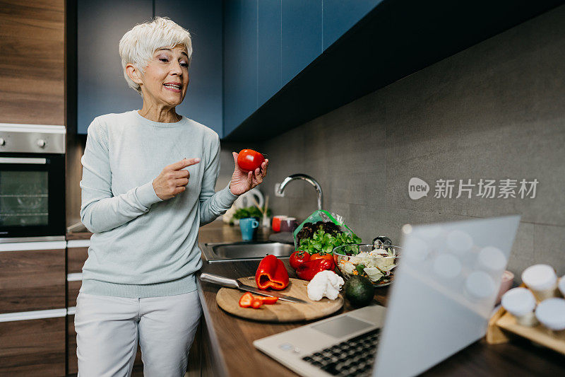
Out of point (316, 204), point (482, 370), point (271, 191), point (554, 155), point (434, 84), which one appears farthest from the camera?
point (271, 191)

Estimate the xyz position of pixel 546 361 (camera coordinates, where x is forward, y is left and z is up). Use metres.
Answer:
(0.57, -0.43, -0.28)

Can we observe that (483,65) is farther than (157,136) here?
No

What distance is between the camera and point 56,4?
206 centimetres

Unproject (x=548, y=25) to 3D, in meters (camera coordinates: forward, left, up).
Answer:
(0.72, -0.54, 0.33)

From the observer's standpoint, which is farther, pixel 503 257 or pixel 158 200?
pixel 158 200

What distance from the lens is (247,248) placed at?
6.00ft

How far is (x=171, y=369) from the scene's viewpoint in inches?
44.6

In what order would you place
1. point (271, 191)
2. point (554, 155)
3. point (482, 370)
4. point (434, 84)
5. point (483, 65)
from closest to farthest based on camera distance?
point (482, 370), point (554, 155), point (483, 65), point (434, 84), point (271, 191)

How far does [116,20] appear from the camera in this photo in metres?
2.50

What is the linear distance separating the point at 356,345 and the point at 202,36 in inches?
103

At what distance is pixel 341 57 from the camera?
931mm

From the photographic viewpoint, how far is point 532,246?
29.6 inches

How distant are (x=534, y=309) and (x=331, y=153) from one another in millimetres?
1190

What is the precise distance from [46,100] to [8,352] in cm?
141

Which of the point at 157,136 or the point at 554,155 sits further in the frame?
the point at 157,136

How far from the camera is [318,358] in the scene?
56 cm

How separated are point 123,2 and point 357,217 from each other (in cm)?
229

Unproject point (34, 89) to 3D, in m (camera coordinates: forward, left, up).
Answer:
(2.02, 1.41, 0.56)

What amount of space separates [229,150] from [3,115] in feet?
5.05

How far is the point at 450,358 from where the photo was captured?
59cm

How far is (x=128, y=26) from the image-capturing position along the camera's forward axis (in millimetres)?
2531

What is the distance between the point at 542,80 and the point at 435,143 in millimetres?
332
